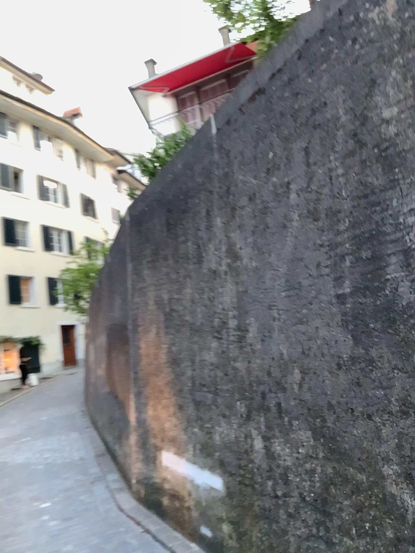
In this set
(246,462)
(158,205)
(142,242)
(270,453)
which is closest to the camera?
(270,453)

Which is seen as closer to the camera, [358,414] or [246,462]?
[358,414]

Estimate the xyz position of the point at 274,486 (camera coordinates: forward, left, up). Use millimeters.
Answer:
(2373, -347, -1101)

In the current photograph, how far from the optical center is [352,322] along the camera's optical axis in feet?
6.63

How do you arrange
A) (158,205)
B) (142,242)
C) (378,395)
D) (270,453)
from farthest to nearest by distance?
(142,242)
(158,205)
(270,453)
(378,395)

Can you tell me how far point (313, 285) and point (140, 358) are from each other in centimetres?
224

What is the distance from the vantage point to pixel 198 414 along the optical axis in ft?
10.2

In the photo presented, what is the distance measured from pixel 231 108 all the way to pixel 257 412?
1.87 m

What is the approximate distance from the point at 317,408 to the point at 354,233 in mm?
819

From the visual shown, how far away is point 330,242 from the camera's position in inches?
84.6

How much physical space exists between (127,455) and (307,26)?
151 inches

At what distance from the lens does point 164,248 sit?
3736 mm

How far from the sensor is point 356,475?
1927 mm

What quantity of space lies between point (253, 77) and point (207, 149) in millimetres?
634

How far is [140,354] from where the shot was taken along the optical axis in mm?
4062

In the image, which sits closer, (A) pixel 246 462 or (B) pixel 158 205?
(A) pixel 246 462

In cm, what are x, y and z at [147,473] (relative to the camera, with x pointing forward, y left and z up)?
(384, 49, -167)

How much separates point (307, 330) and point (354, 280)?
37cm

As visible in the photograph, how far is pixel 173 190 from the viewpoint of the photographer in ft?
12.0

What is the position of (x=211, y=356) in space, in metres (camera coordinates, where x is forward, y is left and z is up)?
(3.01, -0.03, -0.56)

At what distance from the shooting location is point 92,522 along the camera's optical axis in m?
3.78

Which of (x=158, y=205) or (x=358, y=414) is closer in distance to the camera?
(x=358, y=414)

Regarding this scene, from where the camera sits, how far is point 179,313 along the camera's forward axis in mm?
3434
